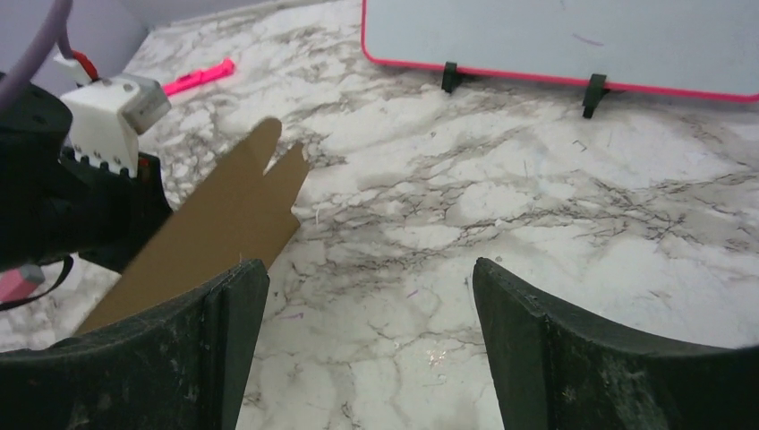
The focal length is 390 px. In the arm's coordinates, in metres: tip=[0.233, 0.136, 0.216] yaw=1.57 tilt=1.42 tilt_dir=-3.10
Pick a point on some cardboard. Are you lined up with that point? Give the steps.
Cardboard: pixel (233, 224)
Spot straight below the gripper: (451, 364)
Offset right in the image: about -0.146 m
Offset up in the image: about 0.095 m
Image right, in the arm's axes = (cos(yaw), sin(yaw)) = (cos(1.57), sin(1.57)) = (0.001, 1.000)
Image up, in the arm's axes = (-sin(yaw), cos(yaw)) = (-1.000, 0.001)
Move = offset right * image right + offset up * image up = -0.146 * (0.001, 1.000) + 0.095 * (-1.000, 0.001) = (-0.095, -0.146) m
Goal = tip + move = (0.233, 0.136) + (-0.095, -0.146) = (0.138, -0.010) m
Distance to move = sqrt((-0.095)^2 + (-0.146)^2) = 0.174 m
Lined up (within 0.02 m)? 0.174 >= 0.02, so no
